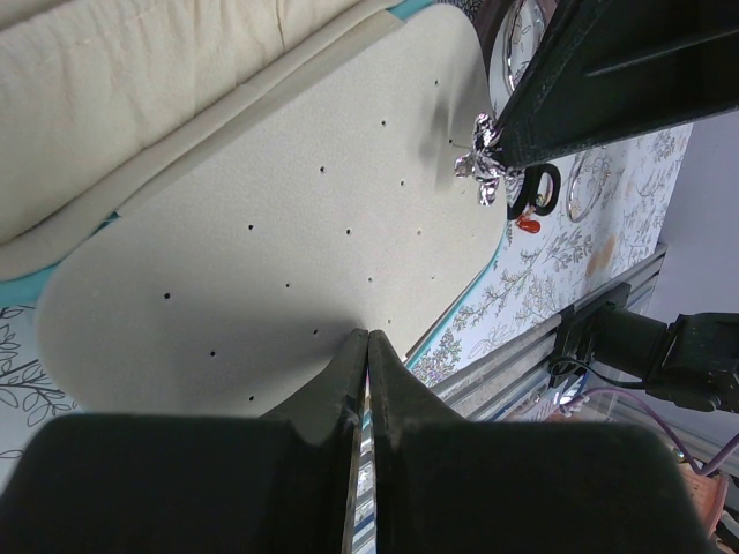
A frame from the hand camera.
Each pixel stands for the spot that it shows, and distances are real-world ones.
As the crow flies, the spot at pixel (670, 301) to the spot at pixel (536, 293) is 51.3 cm.
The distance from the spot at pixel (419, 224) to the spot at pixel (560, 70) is 6.6 cm.
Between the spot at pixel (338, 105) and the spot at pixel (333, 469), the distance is 9.6 cm.
